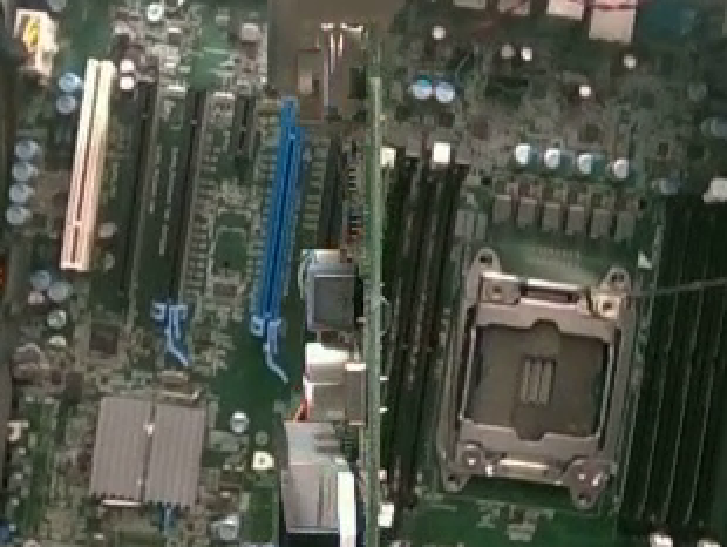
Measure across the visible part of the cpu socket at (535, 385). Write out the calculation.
Actual size ~ 8.2 cm
Opposite edges: (521, 479), (552, 284)
Size in the image = sqrt((552 - 521)**2 + (479 - 284)**2) = 197 px
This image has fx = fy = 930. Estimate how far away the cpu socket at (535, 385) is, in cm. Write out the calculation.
Depth = focal length * actual size / size in the image = 930 * 8.2 / 197 = 38.7 cm
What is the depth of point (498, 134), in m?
0.385
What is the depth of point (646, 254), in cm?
38.6
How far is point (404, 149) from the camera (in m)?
0.378
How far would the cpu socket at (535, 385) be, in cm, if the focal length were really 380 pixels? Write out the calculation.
Depth = focal length * actual size / size in the image = 380 * 8.2 / 197 = 15.8 cm
